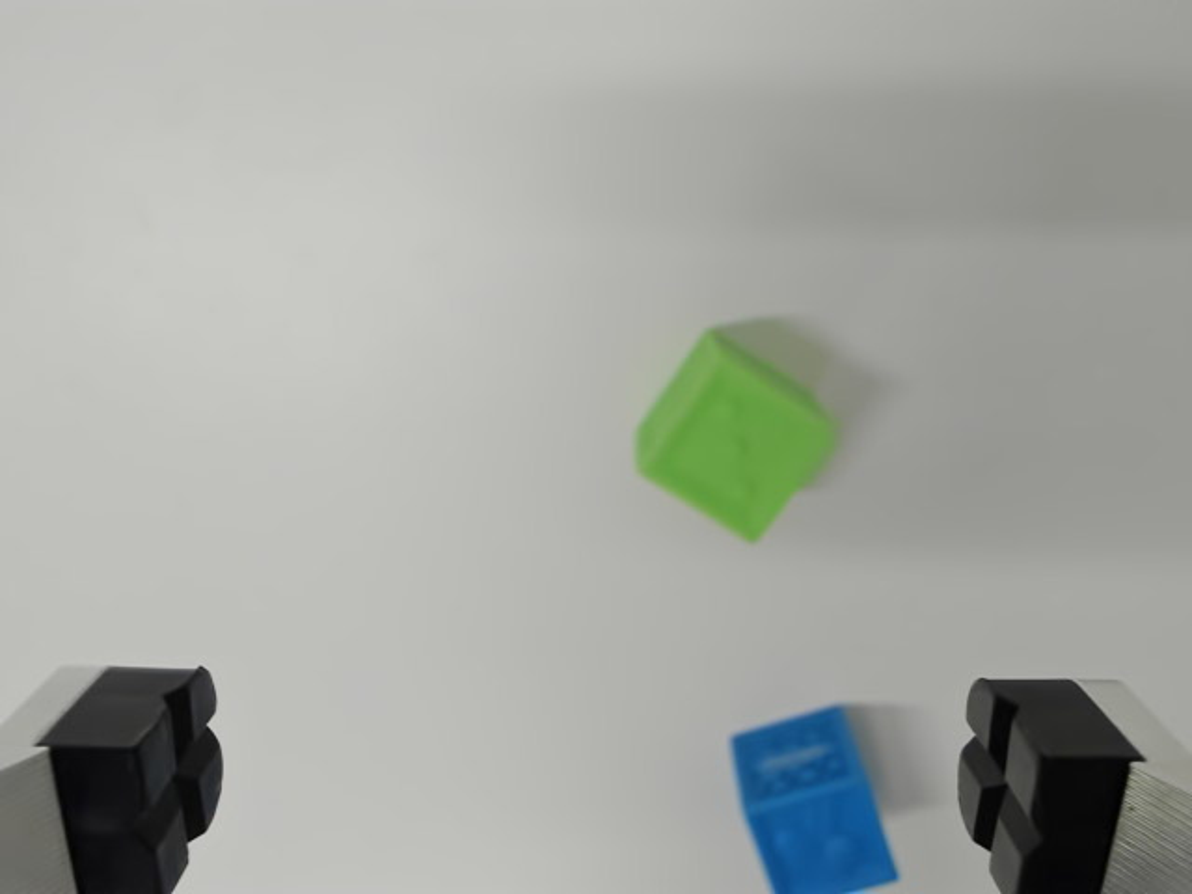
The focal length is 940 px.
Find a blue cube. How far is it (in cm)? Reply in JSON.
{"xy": [811, 816], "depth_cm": 39.4}
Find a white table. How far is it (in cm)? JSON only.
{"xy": [336, 373], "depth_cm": 39.5}
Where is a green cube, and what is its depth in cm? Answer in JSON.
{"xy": [734, 433], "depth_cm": 34.6}
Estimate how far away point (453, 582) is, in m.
0.421
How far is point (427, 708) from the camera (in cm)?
44.1
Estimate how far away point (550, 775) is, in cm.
44.9
